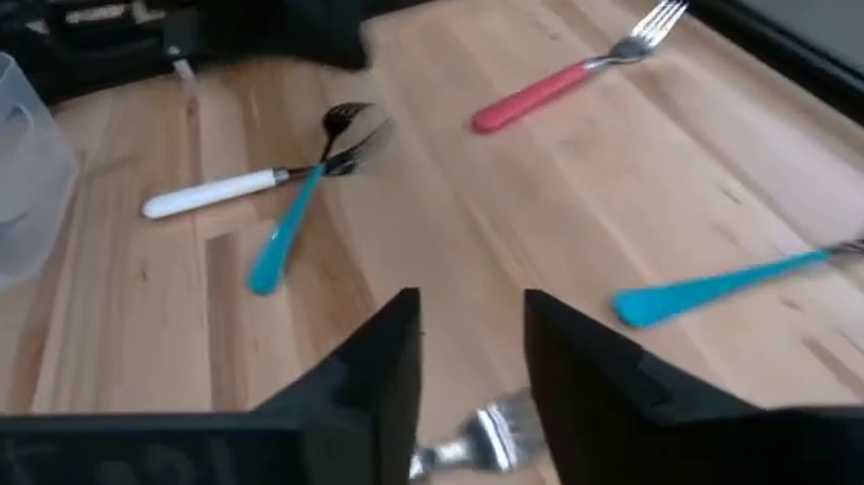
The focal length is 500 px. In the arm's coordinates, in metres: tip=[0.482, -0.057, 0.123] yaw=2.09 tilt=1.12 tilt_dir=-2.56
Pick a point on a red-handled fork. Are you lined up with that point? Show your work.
Red-handled fork: pixel (634, 46)
Going straight down, the gripper lands at: (494, 482)
Offset right in the image: about 0.133 m
Offset up in the image: about 0.299 m
Image right, in the arm's axes = (cos(yaw), sin(yaw)) = (cos(2.09), sin(2.09)) = (-0.496, 0.868)
Image up, in the arm's axes = (-sin(yaw), cos(yaw)) = (-0.868, -0.496)
Move = offset right * image right + offset up * image up = 0.133 * (-0.496, 0.868) + 0.299 * (-0.868, -0.496) = (-0.326, -0.033) m
Goal = tip + move = (0.482, -0.057) + (-0.326, -0.033) = (0.156, -0.090) m
Distance to move = sqrt((-0.326)^2 + (-0.033)^2) = 0.328 m
Lined up (within 0.02 m)? 0.328 >= 0.02, so no
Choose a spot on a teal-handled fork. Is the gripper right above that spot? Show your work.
Teal-handled fork: pixel (645, 306)
Going straight down, the gripper lands at: (494, 482)
Offset right in the image: about 0.080 m
Offset up in the image: about 0.075 m
Image right, in the arm's axes = (cos(yaw), sin(yaw)) = (cos(2.09), sin(2.09)) = (-0.496, 0.868)
Image up, in the arm's axes = (-sin(yaw), cos(yaw)) = (-0.868, -0.496)
Move = offset right * image right + offset up * image up = 0.080 * (-0.496, 0.868) + 0.075 * (-0.868, -0.496) = (-0.105, 0.032) m
Goal = tip + move = (0.482, -0.057) + (-0.105, 0.032) = (0.377, -0.025) m
Distance to move = sqrt((-0.105)^2 + 0.032^2) = 0.110 m
Lined up (within 0.02 m)? 0.110 >= 0.02, so no
